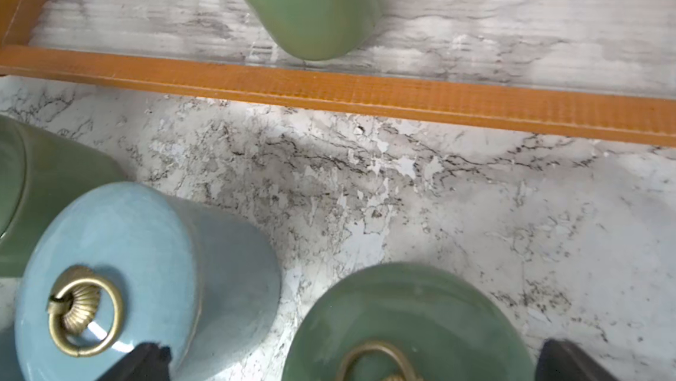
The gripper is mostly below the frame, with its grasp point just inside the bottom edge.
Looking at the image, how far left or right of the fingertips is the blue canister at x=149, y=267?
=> 6.7 centimetres to the left
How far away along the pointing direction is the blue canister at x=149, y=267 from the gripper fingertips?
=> 4.0 centimetres
